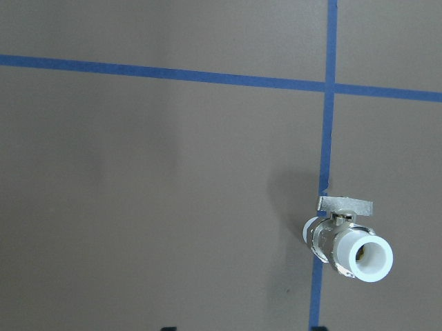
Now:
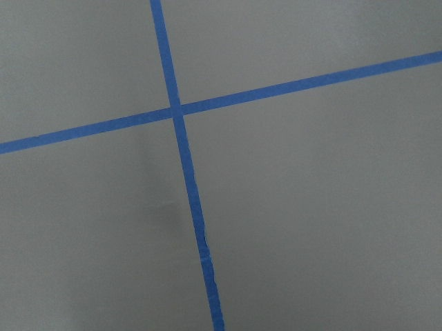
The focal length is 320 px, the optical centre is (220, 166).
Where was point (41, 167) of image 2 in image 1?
out of view
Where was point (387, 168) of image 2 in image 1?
[103, 164]
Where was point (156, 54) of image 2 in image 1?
out of view
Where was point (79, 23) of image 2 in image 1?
out of view
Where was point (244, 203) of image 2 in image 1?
out of view
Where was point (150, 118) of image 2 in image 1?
out of view
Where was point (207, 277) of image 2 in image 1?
out of view
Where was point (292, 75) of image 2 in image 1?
[40, 52]
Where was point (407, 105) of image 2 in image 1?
[140, 111]
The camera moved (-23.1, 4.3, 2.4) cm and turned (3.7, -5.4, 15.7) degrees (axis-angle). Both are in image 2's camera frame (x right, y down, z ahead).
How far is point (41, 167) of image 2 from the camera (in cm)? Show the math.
In image 1: out of view, so can't triangulate
Estimated depth: about 30.1 cm
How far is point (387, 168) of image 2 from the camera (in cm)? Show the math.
In image 1: (103, 164)
Lens distortion: small
Without the rotation = (103, 164) rotated by (-3.7, 5.4, -15.7) degrees = (142, 211)
Parallax in x = 142 - 387 = -245 px
Pixels from centre = 142 - 220 = -78 px
Depth = (focal length * move right - pixels from centre * move ahead) / parallax = (320 * (-23.1) - (-78) * 2.4) / (-245) = (-7392 - (-187.2)) / (-245) = -7204.8 / (-245) = 29.4 cm
